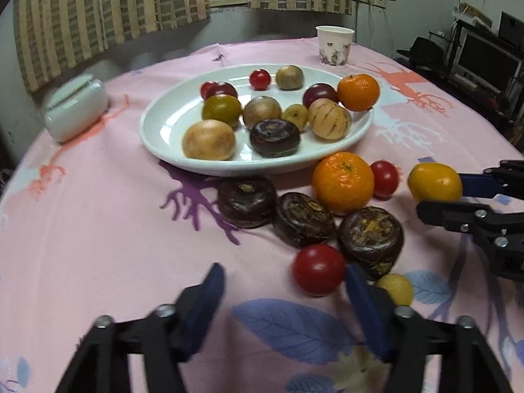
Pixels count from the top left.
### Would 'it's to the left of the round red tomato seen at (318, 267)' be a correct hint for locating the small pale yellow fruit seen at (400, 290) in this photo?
No

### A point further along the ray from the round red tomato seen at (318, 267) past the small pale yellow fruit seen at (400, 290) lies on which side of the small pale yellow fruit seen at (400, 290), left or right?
Right

